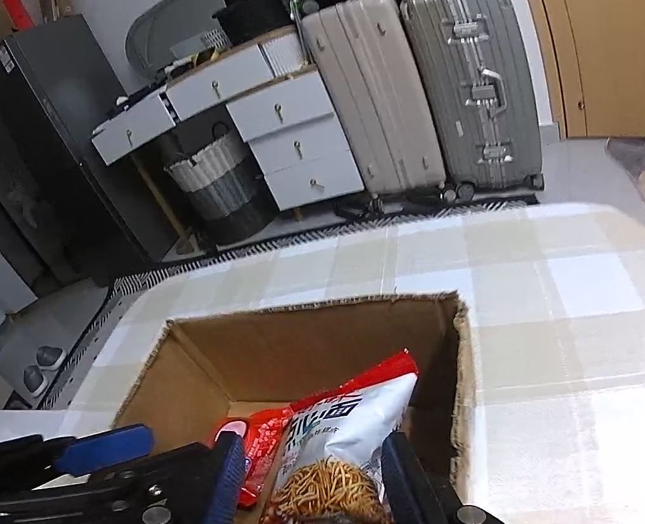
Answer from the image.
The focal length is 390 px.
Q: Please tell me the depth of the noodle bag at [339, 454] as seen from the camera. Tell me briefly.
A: Along the camera's viewing axis, the noodle bag at [339, 454] is 5.5 inches out.
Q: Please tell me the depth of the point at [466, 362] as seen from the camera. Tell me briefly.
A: Along the camera's viewing axis, the point at [466, 362] is 5.9 inches out.
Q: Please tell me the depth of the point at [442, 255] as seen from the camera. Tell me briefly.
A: Along the camera's viewing axis, the point at [442, 255] is 14.8 inches out.
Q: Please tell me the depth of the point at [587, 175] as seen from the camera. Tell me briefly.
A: Along the camera's viewing axis, the point at [587, 175] is 48.1 inches out.
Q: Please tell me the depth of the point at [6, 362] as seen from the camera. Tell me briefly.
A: Along the camera's viewing axis, the point at [6, 362] is 75.6 inches out.
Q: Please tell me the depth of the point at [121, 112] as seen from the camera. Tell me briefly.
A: Along the camera's viewing axis, the point at [121, 112] is 51.5 inches out.
